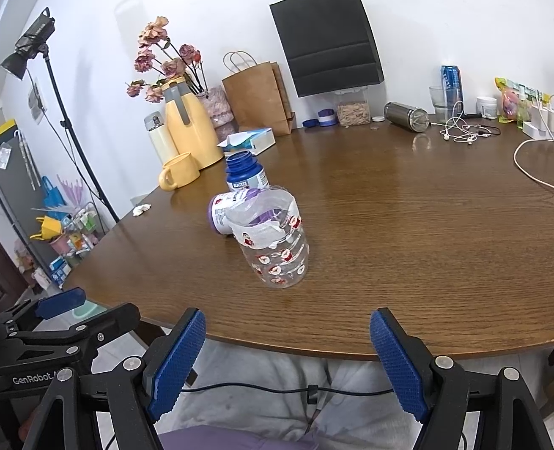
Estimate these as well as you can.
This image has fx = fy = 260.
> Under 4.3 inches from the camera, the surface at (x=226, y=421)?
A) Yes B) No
B)
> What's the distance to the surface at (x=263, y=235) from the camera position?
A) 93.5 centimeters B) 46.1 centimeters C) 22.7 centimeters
C)
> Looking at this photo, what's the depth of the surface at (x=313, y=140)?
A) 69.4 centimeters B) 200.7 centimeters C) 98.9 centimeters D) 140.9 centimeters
A)
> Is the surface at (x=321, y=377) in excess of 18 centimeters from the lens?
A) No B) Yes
B)
